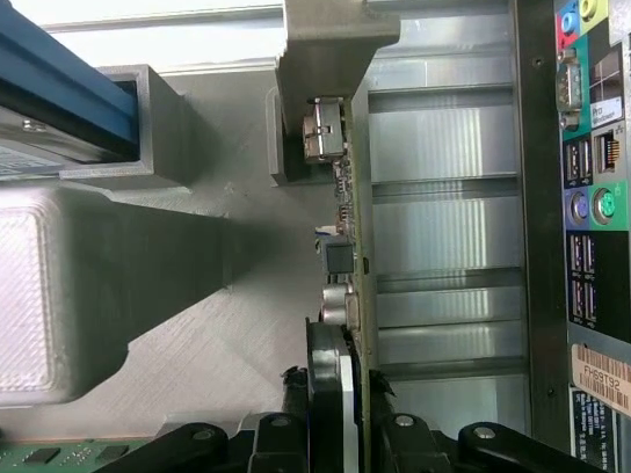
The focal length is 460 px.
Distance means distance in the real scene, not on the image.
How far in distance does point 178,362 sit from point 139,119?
4.07 inches

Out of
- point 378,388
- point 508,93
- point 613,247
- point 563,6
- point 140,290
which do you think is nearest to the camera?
point 140,290

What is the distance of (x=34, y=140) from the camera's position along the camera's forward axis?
0.124 meters

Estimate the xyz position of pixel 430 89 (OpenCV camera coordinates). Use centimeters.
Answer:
(5.0, -6.4, 20.1)

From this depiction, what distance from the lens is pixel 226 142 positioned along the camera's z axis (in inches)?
7.72

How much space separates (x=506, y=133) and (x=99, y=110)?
16.1 cm

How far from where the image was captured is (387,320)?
203 millimetres

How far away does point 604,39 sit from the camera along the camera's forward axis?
152 millimetres

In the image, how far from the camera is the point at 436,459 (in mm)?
86

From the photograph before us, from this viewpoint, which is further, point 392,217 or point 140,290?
point 392,217

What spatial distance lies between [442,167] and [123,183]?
0.435ft

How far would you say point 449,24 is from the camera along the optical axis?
20.0 cm

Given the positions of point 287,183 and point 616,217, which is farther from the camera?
point 287,183

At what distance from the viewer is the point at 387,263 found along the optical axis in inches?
7.97

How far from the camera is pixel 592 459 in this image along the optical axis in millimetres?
184

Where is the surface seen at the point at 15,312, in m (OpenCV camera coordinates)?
(-0.037, 0.009, 0.055)

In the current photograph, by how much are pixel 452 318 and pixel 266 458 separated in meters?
0.135

